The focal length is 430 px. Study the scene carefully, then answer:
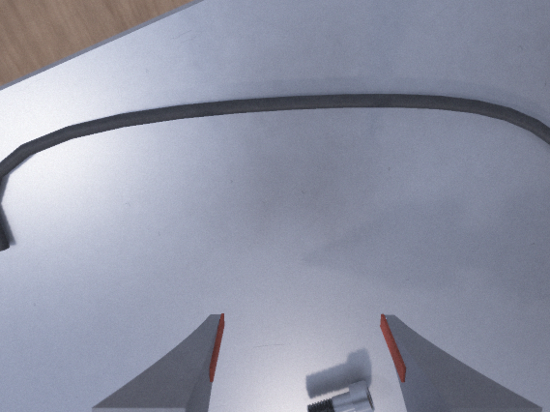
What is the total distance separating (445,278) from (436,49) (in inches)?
4.27

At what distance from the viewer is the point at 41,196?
0.666 ft

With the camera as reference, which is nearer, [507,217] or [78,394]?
[507,217]

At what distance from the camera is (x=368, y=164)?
19.5 centimetres

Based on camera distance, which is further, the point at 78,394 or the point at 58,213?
the point at 78,394

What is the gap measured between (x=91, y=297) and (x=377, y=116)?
163 millimetres

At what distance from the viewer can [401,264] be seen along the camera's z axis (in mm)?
212

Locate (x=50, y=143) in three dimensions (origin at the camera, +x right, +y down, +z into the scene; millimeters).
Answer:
(-97, -27, 189)

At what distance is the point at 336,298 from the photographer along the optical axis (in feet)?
0.718

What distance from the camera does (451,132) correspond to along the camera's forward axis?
19.0cm

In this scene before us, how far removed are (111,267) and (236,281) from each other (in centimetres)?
6.1

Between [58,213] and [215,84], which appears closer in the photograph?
[215,84]

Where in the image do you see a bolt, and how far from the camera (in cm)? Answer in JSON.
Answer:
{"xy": [343, 403], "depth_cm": 22.6}

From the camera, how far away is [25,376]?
0.237m

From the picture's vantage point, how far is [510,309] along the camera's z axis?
0.220 meters

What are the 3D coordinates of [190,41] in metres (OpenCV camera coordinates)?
(-0.035, -0.069, 0.179)

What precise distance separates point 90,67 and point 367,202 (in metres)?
0.135

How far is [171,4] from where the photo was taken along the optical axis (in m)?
0.958
